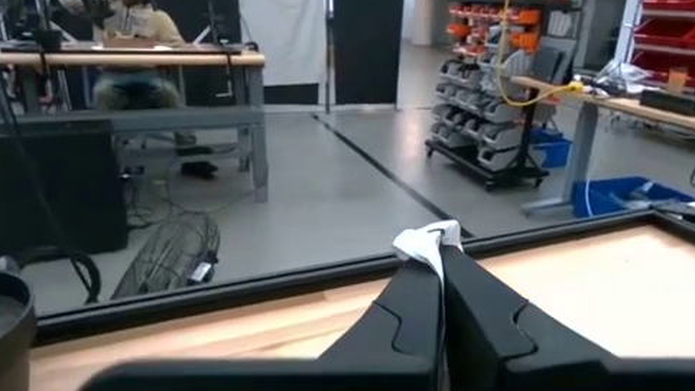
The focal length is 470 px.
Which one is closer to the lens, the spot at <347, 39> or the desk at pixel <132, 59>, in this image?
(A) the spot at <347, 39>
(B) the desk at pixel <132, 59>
B
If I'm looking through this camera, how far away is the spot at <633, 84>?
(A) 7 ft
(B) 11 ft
A
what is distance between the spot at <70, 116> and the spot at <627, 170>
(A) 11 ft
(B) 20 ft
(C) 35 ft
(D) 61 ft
A
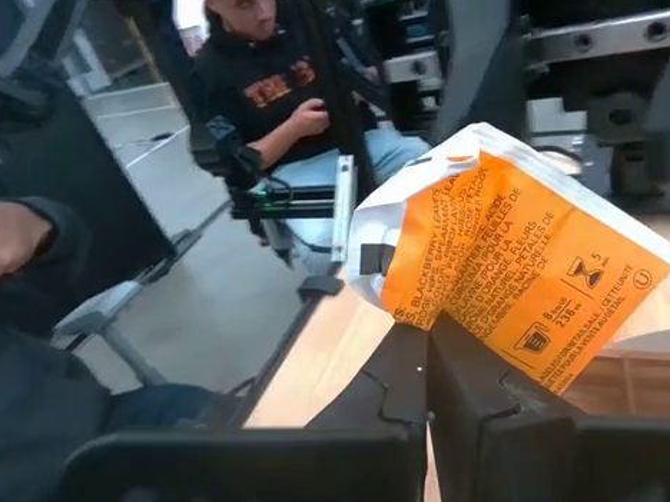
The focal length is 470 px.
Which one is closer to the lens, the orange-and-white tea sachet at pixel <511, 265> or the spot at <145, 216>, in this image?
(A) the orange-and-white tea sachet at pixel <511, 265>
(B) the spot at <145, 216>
A
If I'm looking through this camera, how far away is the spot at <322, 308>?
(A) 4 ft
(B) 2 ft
B
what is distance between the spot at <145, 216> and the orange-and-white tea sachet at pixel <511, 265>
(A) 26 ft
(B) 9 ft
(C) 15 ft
B
